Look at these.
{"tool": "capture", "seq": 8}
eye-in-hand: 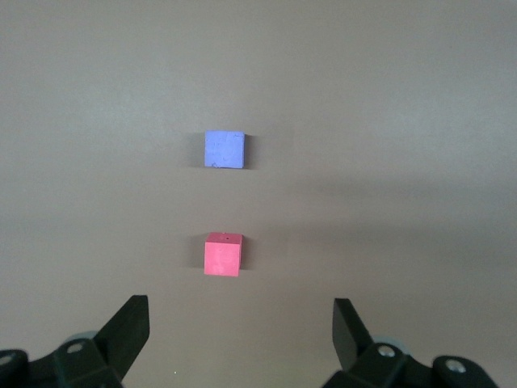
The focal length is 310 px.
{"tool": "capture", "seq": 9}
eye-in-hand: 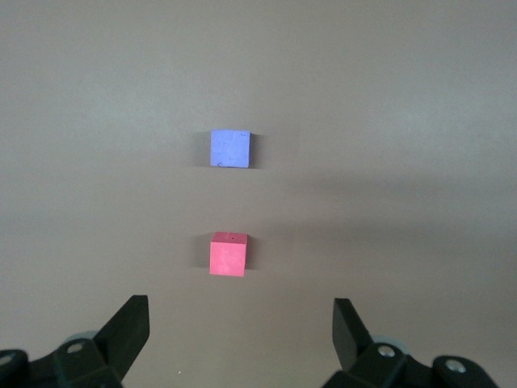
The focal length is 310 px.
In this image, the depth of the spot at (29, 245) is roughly fifty-nine centimetres.
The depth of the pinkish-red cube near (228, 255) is fifty-four centimetres.
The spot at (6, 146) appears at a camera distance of fifty-six centimetres.
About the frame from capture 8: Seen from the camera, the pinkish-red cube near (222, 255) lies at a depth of fifty-four centimetres.
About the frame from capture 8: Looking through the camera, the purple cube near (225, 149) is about fifty-one centimetres away.
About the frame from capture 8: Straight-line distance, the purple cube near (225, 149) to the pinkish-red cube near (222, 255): eighteen centimetres.
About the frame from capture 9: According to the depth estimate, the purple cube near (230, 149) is fifty-one centimetres from the camera.
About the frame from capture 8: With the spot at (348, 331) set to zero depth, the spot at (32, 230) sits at forty-six centimetres.
